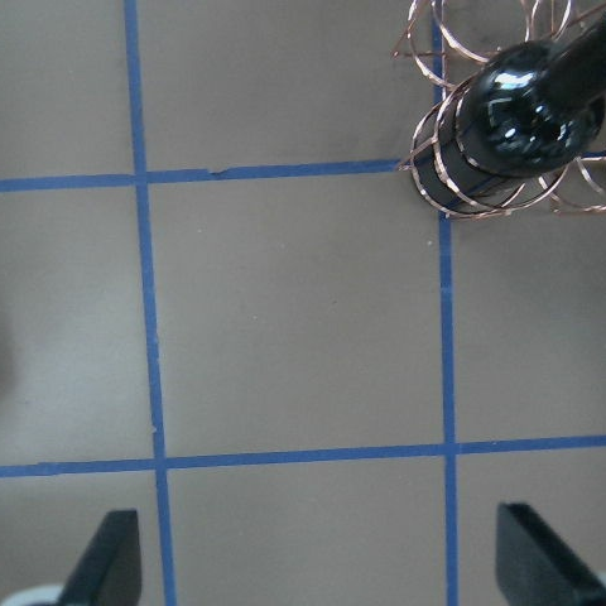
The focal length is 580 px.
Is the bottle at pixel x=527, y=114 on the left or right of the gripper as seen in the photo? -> That's right.
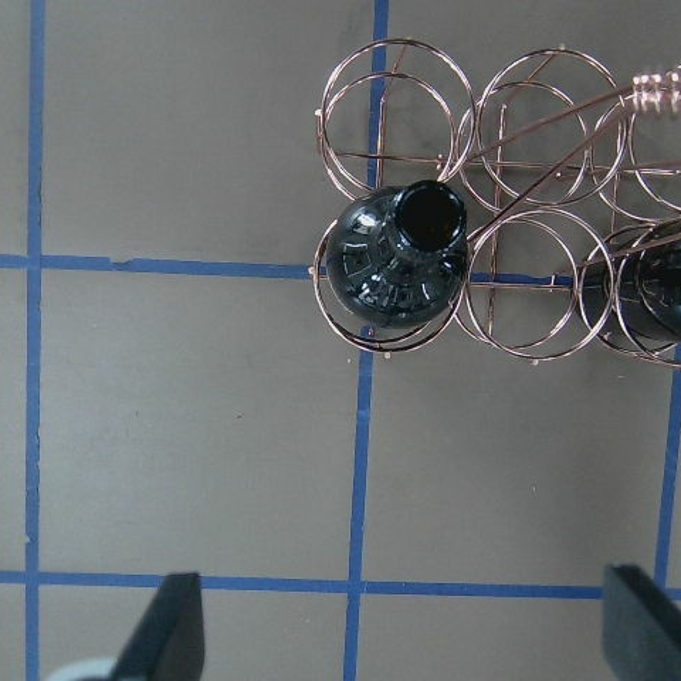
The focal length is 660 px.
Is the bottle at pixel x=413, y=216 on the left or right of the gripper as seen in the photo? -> That's right.
